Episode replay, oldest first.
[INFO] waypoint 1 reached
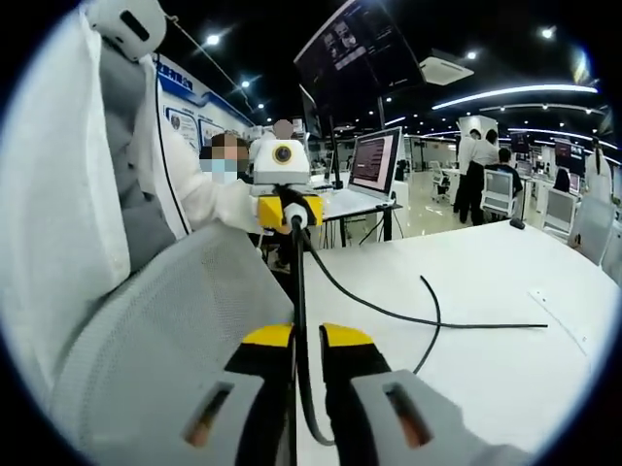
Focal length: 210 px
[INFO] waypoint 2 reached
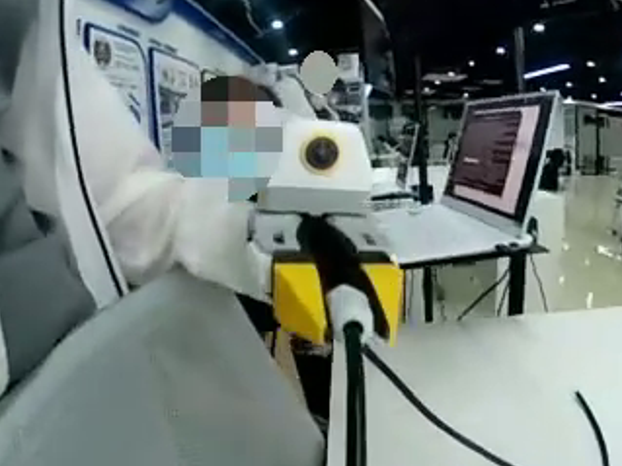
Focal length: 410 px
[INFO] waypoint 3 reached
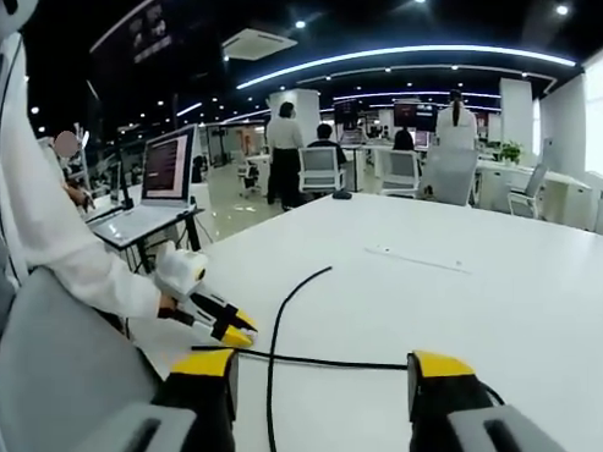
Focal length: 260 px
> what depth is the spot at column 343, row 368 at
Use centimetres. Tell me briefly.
The camera is 33 centimetres from the spot at column 343, row 368.
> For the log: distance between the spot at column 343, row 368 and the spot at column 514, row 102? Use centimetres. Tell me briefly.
The distance is about 546 centimetres.
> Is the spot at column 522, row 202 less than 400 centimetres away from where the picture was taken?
Yes
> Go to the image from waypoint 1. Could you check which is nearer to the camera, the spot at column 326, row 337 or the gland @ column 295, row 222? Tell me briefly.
The nearer one is the spot at column 326, row 337.
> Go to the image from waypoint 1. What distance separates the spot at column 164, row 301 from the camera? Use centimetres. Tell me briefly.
Approximately 18 centimetres.
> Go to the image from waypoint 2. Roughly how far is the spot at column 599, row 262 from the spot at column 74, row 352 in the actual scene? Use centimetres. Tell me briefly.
~383 centimetres
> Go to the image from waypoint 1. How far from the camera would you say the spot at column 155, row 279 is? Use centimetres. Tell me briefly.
The depth is 18 centimetres.
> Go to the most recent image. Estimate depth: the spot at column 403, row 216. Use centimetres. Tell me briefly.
Approximately 93 centimetres.
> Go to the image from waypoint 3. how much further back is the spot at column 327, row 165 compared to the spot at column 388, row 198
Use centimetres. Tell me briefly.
Approximately 169 centimetres.
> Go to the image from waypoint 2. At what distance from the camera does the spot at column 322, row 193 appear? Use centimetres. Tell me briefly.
About 28 centimetres.
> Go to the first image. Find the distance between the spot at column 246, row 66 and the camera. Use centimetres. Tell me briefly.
Maybe 237 centimetres.
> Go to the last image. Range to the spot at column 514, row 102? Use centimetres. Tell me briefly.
Depth: 317 centimetres.
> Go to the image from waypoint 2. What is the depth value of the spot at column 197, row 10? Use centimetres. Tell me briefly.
Maybe 315 centimetres.
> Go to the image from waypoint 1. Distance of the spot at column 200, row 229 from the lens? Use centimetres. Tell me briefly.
I'd estimate 29 centimetres.
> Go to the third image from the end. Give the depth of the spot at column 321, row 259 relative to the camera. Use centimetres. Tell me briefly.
I'd estimate 64 centimetres.
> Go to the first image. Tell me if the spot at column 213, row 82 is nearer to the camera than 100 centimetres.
No
